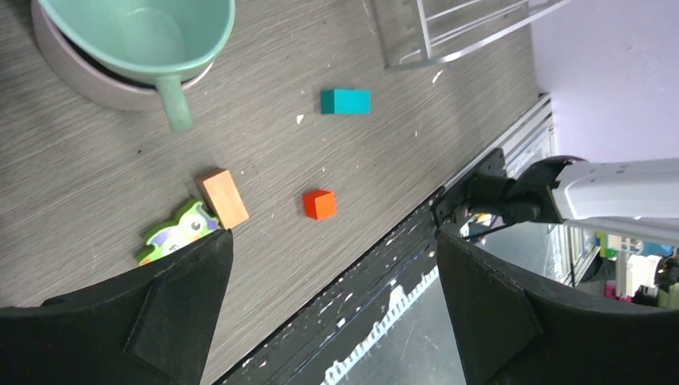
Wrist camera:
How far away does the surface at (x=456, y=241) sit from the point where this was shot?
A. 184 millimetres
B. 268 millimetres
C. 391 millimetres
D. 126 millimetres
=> D. 126 millimetres
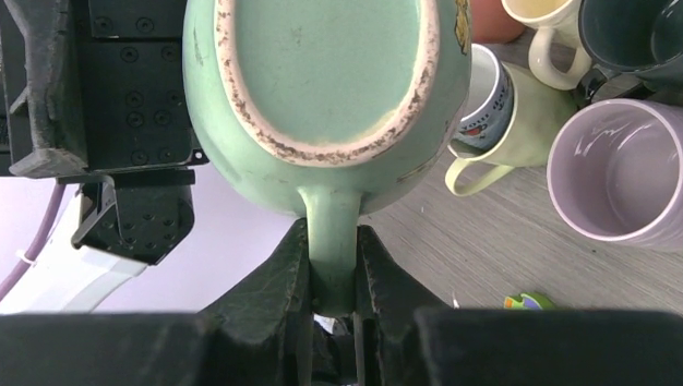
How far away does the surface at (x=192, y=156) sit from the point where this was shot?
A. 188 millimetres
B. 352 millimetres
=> A. 188 millimetres
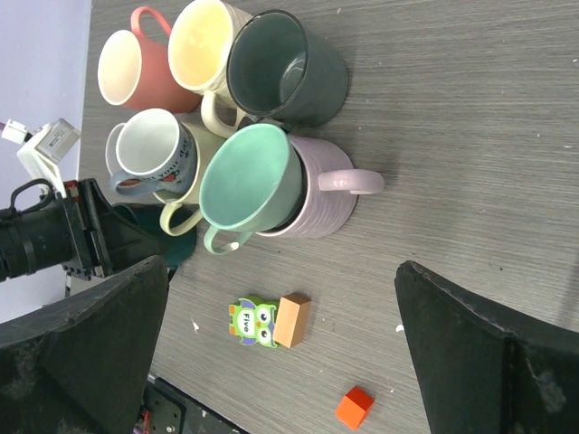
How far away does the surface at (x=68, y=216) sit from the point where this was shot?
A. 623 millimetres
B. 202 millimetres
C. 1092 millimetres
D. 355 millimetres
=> D. 355 millimetres
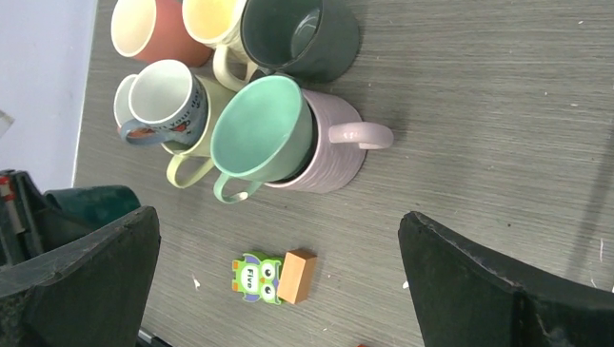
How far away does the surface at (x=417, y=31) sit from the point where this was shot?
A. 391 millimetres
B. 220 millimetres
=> A. 391 millimetres
